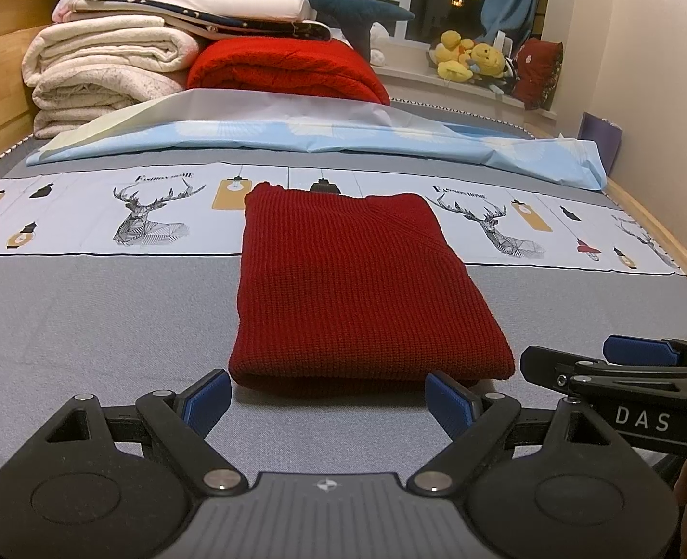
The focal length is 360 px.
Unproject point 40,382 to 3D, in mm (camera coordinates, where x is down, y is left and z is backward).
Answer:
(105, 316, -263)

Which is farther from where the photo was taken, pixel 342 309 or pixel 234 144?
pixel 234 144

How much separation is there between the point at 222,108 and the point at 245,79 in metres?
0.101

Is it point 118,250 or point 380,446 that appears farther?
point 118,250

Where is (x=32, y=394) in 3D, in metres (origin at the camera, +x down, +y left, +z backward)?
(0.116, 0.318, -0.250)

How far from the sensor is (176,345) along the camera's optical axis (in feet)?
1.109

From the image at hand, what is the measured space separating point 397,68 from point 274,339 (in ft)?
4.893

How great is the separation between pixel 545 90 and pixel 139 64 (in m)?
1.653

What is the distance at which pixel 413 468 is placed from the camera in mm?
271

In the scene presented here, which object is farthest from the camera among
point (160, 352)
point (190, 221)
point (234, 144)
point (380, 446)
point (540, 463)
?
point (234, 144)

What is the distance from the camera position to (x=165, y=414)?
0.249 ft

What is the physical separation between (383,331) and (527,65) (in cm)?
173.5

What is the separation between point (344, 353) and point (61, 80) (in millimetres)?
1125

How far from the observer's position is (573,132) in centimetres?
138.9

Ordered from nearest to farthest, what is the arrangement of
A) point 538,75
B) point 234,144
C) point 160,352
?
1. point 160,352
2. point 234,144
3. point 538,75

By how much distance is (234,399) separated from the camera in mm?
300

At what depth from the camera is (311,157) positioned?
780 mm

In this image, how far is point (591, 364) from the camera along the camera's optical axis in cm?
12.5

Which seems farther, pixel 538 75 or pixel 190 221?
pixel 538 75

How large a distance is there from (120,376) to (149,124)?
73.9cm

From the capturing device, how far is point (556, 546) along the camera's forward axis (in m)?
0.037

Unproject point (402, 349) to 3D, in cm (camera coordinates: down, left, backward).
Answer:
(5.7, -4.9, -28.7)

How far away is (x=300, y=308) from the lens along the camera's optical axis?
0.999 feet
